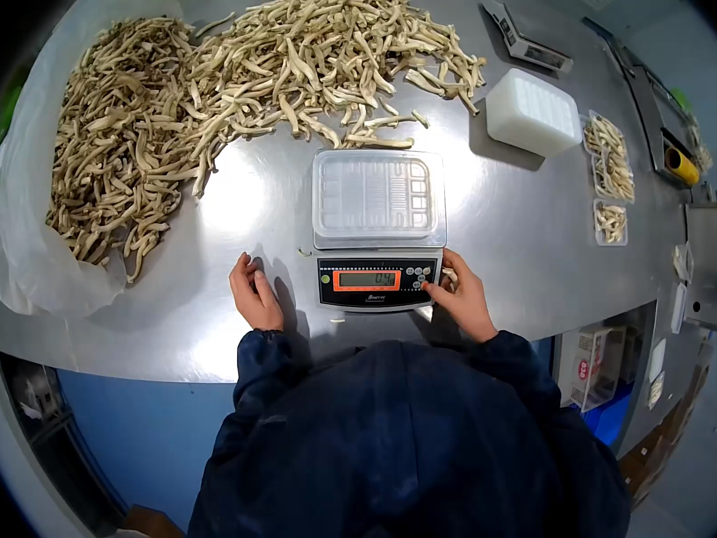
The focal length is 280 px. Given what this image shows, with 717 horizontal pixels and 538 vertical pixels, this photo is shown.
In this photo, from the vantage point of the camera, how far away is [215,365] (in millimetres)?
475

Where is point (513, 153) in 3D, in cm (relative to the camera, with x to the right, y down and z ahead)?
(31.3, -24.5, 47.0)

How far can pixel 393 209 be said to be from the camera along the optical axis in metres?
0.363

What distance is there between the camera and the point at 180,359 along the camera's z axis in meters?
0.451

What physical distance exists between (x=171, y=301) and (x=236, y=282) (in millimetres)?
184

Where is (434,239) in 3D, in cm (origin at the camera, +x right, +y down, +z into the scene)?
(10.5, -4.1, 37.3)

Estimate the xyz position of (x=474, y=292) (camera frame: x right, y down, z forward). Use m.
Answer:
(0.167, 0.033, 0.372)

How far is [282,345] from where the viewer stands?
15.84 inches

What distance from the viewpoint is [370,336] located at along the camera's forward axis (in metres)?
0.471

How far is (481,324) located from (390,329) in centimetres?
16.6

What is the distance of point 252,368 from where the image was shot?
36.6 centimetres

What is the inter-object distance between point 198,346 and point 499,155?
708 mm

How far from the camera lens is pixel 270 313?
0.409 m

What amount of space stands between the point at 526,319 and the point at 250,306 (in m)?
0.513

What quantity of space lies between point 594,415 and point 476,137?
1.754 metres

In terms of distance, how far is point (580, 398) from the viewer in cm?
108.1

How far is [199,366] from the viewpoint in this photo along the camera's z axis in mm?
462
